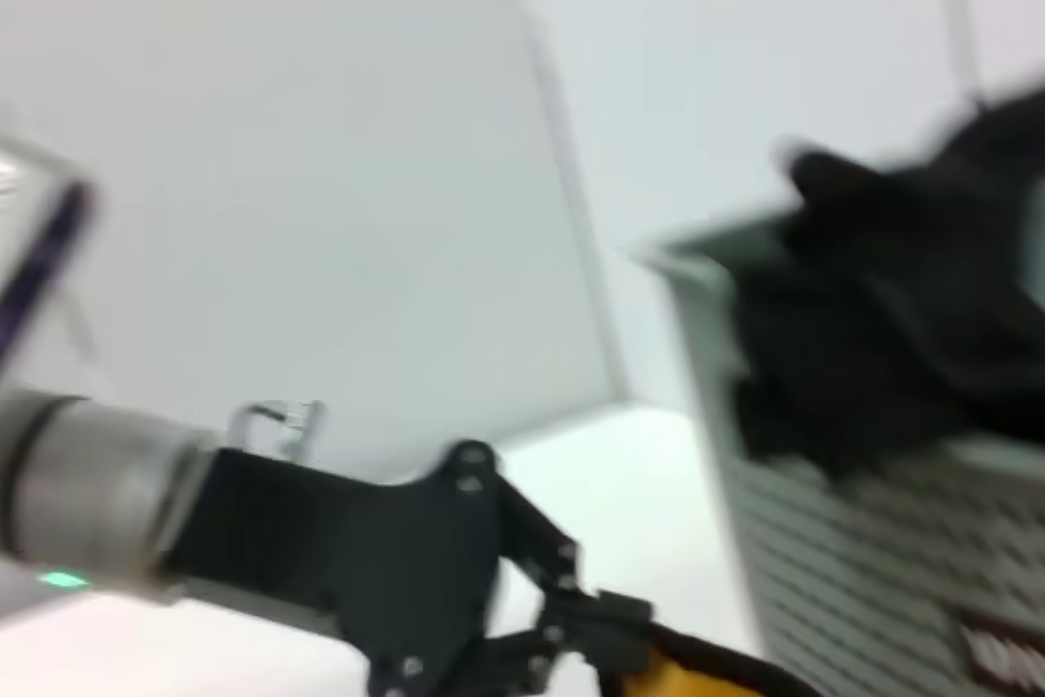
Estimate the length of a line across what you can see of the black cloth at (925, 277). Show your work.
Actual size ~ 8.1 cm
Edges: (737, 277), (1029, 277)
Apparent size = 1029 - 737 = 292 px
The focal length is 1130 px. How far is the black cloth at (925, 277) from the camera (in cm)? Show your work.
Distance from the camera = focal length * actual size / apparent size = 1130 * 8.1 / 292 = 31.3 cm
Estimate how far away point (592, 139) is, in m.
0.872
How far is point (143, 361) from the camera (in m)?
0.787
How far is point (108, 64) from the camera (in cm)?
74.9
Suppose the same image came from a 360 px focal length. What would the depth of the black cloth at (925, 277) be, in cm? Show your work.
Distance from the camera = focal length * actual size / apparent size = 360 * 8.1 / 292 = 10.0 cm
